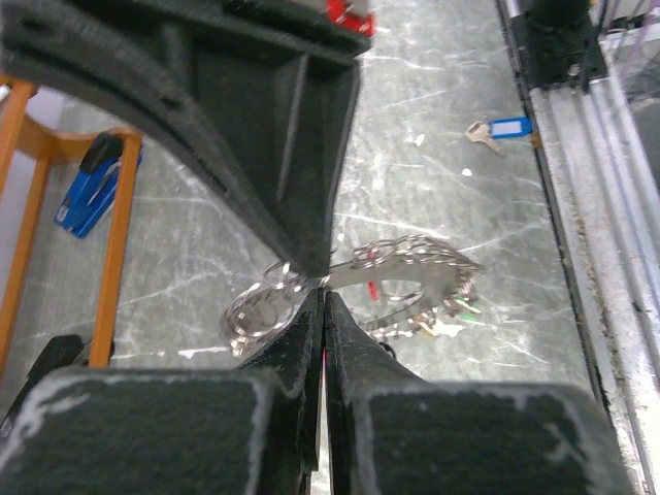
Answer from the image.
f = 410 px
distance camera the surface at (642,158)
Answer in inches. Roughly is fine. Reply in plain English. The camera is separated from the surface at (642,158) by 16 inches.
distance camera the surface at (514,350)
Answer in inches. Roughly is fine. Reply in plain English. The camera is separated from the surface at (514,350) by 15 inches.
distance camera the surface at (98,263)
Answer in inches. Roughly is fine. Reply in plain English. The camera is separated from the surface at (98,263) by 22 inches.
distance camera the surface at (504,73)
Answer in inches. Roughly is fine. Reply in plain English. The camera is separated from the surface at (504,73) by 19 inches.
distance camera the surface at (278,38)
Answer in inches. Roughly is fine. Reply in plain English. The camera is separated from the surface at (278,38) by 5 inches.
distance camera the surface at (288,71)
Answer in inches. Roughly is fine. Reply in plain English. The camera is separated from the surface at (288,71) by 5 inches.
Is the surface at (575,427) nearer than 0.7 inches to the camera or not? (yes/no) no
